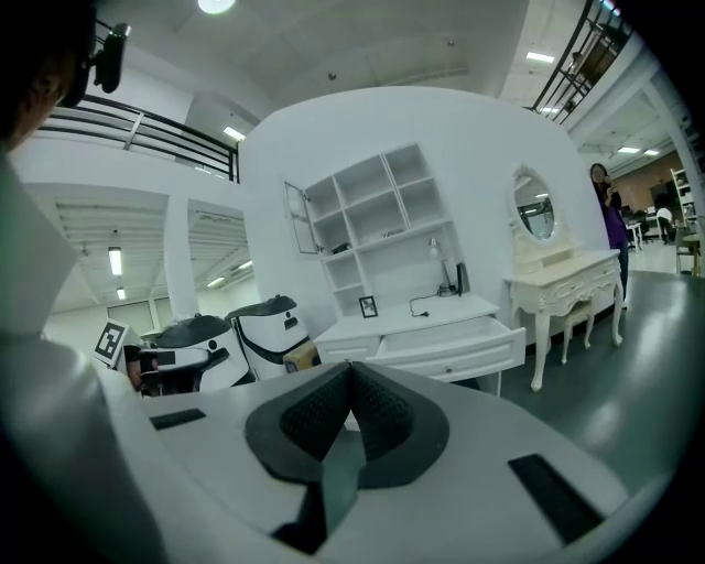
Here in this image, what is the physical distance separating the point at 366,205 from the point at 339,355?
1.055 metres

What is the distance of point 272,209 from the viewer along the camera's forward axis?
169.8cm

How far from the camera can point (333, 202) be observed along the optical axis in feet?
4.635

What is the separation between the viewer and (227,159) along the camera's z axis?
1.936 metres

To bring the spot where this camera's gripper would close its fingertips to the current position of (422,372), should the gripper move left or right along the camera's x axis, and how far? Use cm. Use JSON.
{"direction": "right", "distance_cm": 26.1}

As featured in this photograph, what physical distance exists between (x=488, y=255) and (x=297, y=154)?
2.055m

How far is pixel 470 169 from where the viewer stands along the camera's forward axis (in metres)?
0.997

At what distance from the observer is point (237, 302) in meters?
4.937

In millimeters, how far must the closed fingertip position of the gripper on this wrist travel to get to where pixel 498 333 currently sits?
785

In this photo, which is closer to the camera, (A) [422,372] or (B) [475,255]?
(A) [422,372]

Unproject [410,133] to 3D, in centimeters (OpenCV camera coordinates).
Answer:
(50.1, -127.0, 110.8)

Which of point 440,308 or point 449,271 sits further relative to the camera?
point 449,271

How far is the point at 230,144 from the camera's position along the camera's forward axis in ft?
6.461

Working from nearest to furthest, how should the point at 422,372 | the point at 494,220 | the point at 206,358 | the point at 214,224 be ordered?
the point at 422,372, the point at 206,358, the point at 494,220, the point at 214,224

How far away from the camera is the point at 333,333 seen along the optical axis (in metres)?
1.010

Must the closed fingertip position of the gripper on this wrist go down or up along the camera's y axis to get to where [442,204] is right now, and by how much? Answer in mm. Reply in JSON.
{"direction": "up", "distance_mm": 568}

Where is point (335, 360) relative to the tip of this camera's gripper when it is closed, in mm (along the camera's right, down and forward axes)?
(-91, 412, 801)

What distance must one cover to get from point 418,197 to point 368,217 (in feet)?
1.424

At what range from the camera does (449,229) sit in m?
1.024

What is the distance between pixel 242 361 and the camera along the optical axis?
0.863 meters

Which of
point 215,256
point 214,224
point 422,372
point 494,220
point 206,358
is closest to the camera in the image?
point 422,372

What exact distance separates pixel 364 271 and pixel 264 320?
817 millimetres

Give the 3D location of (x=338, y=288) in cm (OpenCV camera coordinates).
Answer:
(-11.2, 5.9, 137.5)

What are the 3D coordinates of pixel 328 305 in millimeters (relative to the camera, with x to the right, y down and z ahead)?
(-223, 237, 1561)

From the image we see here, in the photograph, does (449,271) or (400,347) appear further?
(449,271)

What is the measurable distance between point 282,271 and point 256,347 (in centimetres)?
87.9

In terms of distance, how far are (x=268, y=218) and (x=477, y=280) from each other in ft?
7.083
